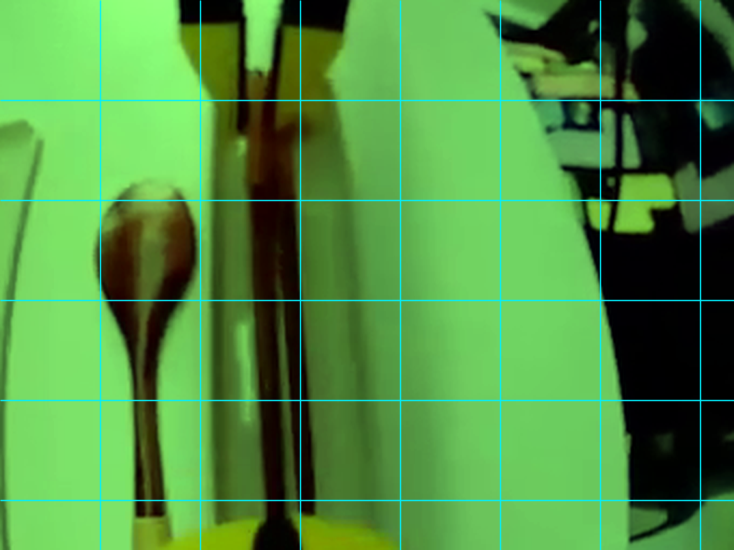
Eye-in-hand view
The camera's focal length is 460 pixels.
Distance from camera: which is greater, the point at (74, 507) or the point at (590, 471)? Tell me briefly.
The farther one is the point at (590, 471).
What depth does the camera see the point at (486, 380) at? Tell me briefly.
The camera is 16.6 cm from the point at (486, 380).
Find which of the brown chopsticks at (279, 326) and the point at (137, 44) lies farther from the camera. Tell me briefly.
My answer is the point at (137, 44).
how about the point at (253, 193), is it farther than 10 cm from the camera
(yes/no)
Yes
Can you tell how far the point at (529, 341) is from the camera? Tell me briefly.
Maybe 17.7 cm.
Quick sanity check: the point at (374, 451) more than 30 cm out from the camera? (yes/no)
No
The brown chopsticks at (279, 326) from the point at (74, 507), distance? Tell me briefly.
Around 9.8 cm.
